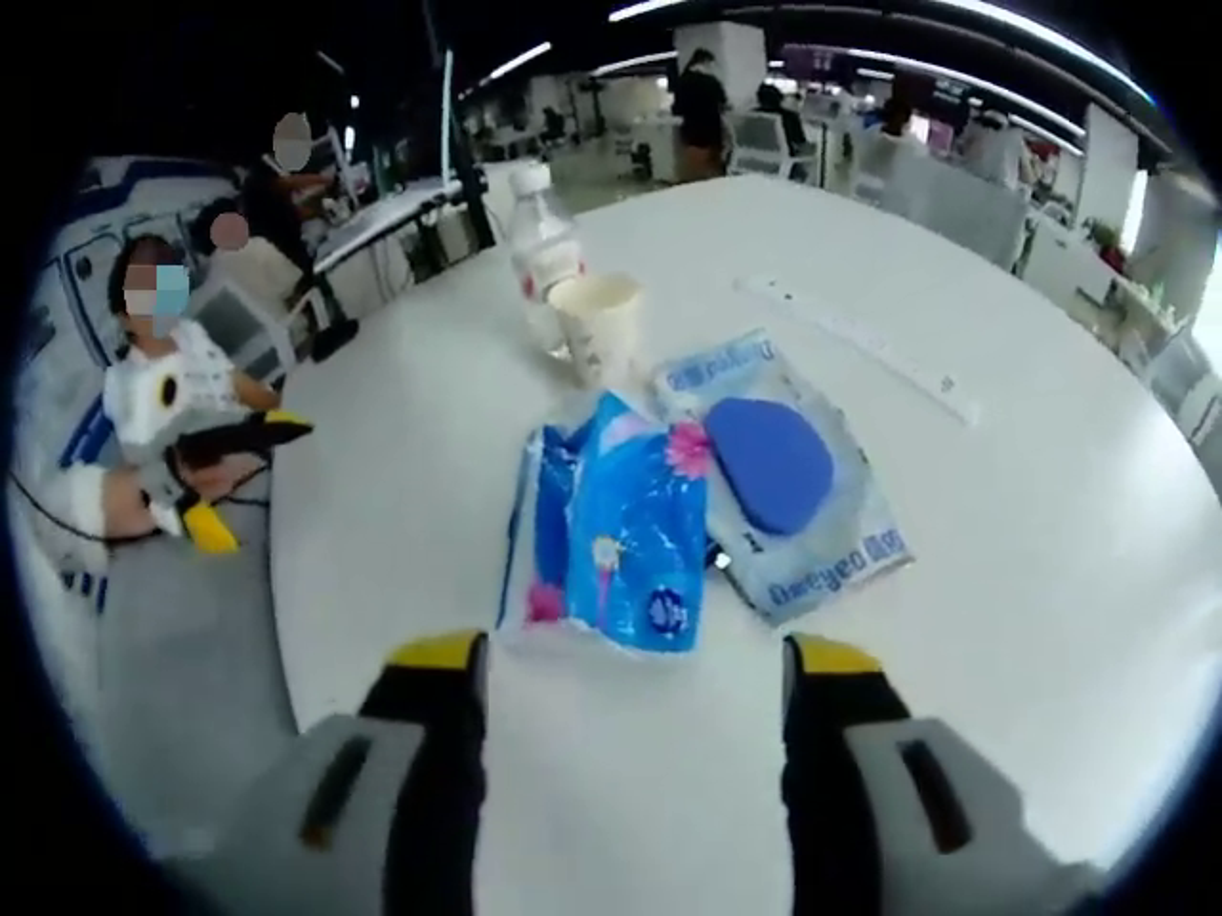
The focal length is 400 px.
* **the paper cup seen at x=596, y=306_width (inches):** 2.1
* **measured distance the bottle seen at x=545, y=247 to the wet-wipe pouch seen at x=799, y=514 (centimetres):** 26.4
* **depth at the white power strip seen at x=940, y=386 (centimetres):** 28.5
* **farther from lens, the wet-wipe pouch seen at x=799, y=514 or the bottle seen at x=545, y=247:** bottle
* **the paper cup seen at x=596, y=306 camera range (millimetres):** 284
